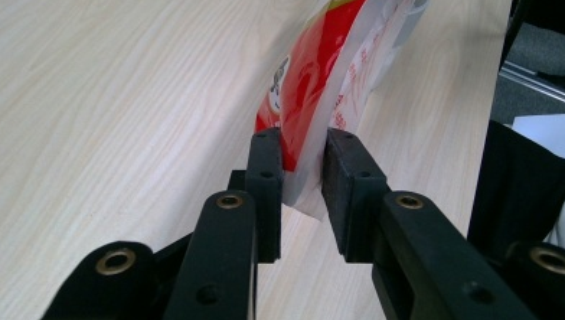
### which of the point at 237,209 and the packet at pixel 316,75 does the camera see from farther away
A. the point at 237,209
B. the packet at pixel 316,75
B

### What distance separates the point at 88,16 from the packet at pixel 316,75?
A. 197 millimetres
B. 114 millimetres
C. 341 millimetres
C

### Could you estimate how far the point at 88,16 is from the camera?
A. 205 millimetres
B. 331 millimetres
B

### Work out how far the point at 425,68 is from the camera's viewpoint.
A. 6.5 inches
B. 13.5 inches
B

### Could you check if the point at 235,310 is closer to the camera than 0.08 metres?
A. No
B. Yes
B

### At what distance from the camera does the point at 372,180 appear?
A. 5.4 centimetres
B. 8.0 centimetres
B

